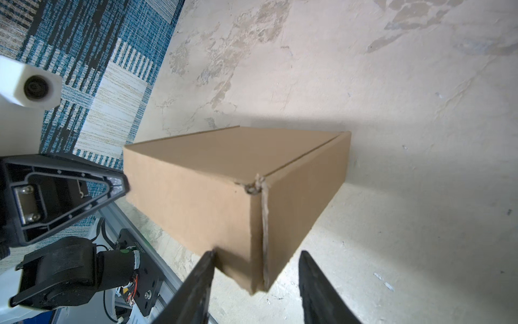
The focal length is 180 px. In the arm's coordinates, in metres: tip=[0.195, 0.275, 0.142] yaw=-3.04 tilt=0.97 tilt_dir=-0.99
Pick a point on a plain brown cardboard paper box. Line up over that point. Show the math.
Plain brown cardboard paper box: pixel (236, 189)
Where the gripper would land: (254, 264)
Offset right in the picture ≈ 0.011 m (measured parallel to the ground, though from here the point appears left of the landing spot)
Offset up in the picture ≈ 0.030 m
Picture right, in the arm's axes = (cos(yaw), sin(yaw)) = (cos(-3.04), sin(-3.04)) = (-0.995, -0.101)
Picture up, in the arm's axes = (-sin(yaw), cos(yaw)) = (0.101, -0.995)
Move = offset right * picture right + offset up * picture up = 0.011 * (-0.995, -0.101) + 0.030 * (0.101, -0.995) = (-0.008, -0.031) m
New position = tip + move = (0.195, 0.275) + (-0.008, -0.031) = (0.187, 0.244) m
Length of the move = sqrt((-0.008)^2 + (-0.031)^2) = 0.032 m
Lined up before moving (within 0.02 m)? 0.032 >= 0.02, so no
